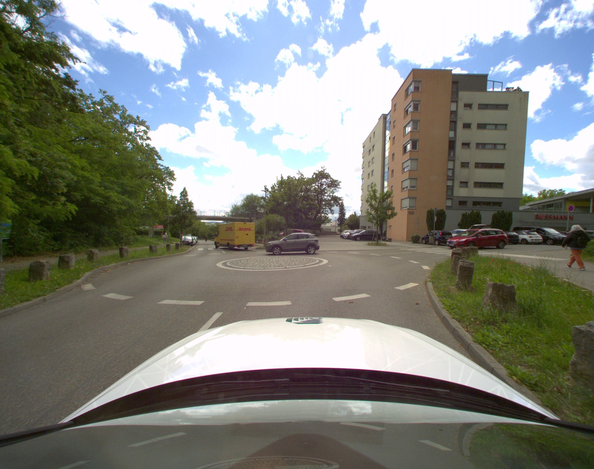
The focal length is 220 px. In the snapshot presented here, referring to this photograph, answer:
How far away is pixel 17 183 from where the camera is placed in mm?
5676

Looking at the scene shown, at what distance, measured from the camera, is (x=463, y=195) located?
104 feet

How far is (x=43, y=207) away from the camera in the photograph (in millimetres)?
8098

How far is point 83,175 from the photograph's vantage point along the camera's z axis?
12158mm

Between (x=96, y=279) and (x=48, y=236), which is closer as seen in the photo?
(x=96, y=279)

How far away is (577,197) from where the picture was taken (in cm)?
3395

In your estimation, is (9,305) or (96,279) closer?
(9,305)

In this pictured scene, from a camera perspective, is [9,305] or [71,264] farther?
[71,264]

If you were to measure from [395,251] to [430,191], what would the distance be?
19.9 metres

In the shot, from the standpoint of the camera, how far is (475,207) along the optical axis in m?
31.7

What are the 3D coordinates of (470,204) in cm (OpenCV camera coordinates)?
(2417, -406, 3167)

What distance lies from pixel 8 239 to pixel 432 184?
38865 millimetres

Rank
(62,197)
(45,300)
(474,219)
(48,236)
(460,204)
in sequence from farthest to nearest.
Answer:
(460,204), (474,219), (48,236), (62,197), (45,300)

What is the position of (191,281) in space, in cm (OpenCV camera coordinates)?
(-354, 153, 719)

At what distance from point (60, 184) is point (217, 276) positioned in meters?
6.93

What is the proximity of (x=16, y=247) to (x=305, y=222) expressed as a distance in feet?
141

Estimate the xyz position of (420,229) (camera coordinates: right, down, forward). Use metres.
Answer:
(17.05, -0.58, 31.76)

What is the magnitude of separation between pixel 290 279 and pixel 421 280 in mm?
4166

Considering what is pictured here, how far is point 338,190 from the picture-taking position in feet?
172

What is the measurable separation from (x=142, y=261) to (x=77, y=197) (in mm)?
4616

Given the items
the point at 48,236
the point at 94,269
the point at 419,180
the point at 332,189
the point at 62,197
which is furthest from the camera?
the point at 332,189

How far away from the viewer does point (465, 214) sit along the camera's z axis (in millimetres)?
27713

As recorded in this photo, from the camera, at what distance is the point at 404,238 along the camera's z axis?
3255cm
